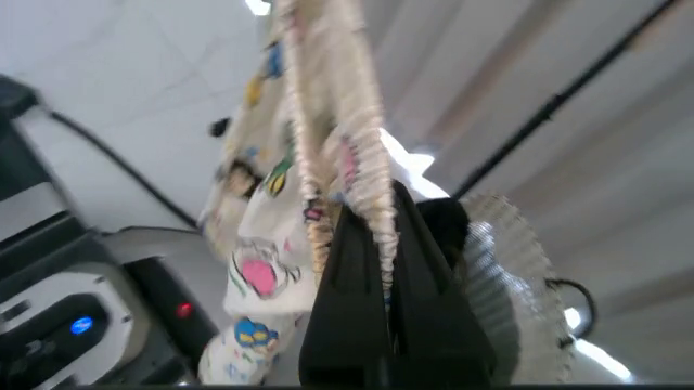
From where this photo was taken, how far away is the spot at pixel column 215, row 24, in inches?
57.8 inches
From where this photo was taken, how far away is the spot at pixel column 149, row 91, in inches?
47.0 inches
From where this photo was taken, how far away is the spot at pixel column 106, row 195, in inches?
39.1 inches
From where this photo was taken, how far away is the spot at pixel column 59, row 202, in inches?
17.6 inches
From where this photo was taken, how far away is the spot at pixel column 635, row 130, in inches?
33.6 inches
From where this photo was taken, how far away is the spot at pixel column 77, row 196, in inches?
38.1 inches
